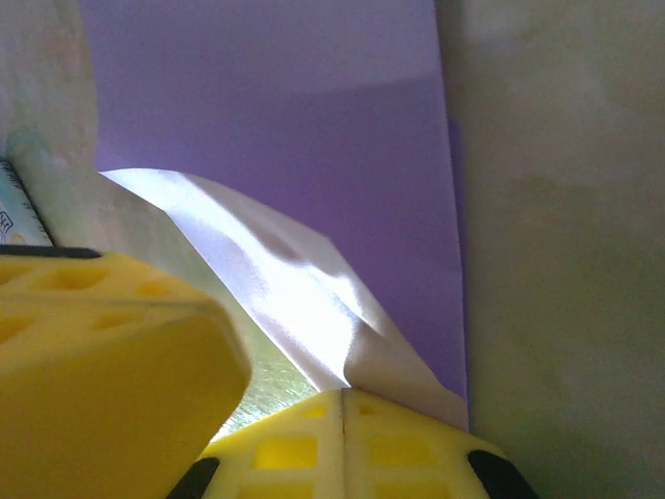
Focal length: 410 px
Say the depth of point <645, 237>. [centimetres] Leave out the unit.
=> 4.6
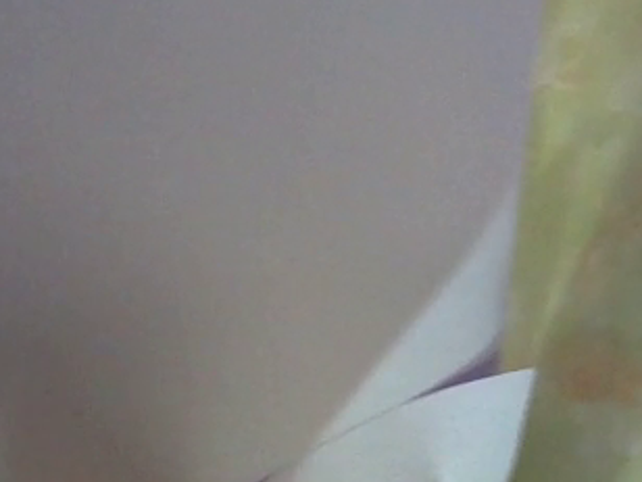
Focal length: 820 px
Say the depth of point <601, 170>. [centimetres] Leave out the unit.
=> 16.2
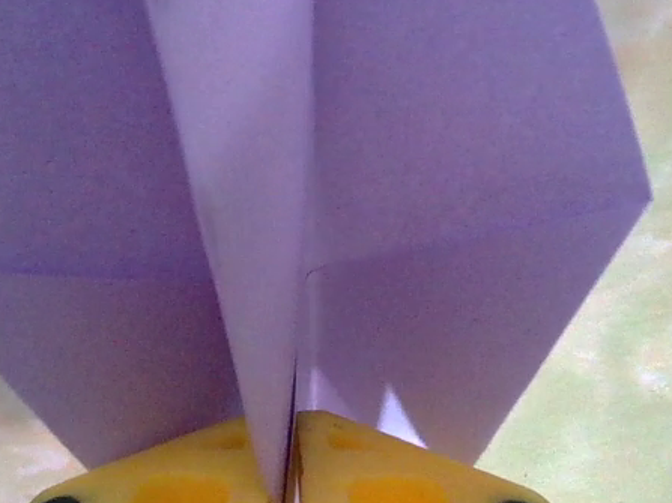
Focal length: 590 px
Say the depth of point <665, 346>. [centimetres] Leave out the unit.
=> 12.9
